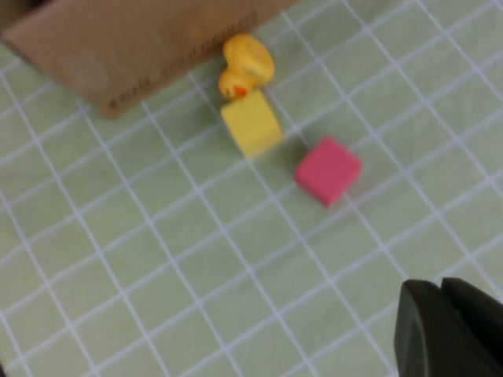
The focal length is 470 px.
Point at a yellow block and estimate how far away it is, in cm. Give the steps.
Position in the image: (248, 117)
Edge pixels: (231, 134), (272, 113)
Span in pixels = √((272 − 231)² + (134 − 113)²) = 46 px
Physical span ≈ 3.6 cm
Depth = focal length × physical span ÷ span in pixels = 470 × 3.6 ÷ 46 = 36.8 cm
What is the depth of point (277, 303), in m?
0.381
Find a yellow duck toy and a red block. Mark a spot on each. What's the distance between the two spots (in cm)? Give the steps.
Yellow duck toy: at (248, 71), depth ≈ 38.3 cm
Red block: at (328, 169), depth ≈ 36.1 cm
Gap across the image ≈ 10.1 cm
Depth gap = 38.3 − 36.1 = 2.2 cm
Straight-line distance = √(gap across the image² + depth gap²) = √(10.1² + 2.2²) = 10.3 cm
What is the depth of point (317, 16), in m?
0.430
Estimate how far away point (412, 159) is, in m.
0.394
